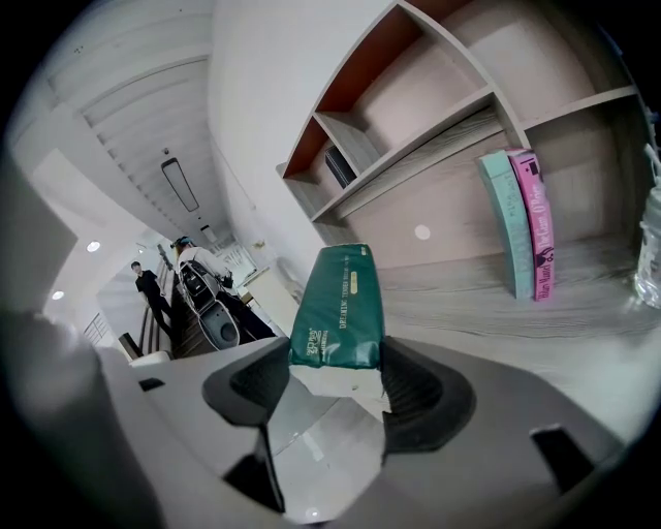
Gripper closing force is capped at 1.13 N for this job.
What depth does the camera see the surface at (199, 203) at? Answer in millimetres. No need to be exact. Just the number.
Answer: 2411
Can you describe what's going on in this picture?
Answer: A gripper with dark fingers is holding a green and white pack in front of a wooden shelf unit. A teal book and a pink one lean together on the shelf, with a clear container at the right edge. In the background on the left, two people are near a staircase, one of them wearing equipment on their back.
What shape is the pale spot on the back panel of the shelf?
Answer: Round
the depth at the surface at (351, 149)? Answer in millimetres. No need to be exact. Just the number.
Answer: 333
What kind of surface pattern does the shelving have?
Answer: Grey wood grain
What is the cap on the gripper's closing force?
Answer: 1.13 N
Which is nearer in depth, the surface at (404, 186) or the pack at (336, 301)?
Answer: pack at (336, 301)
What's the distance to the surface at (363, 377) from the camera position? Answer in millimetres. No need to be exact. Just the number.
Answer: 78
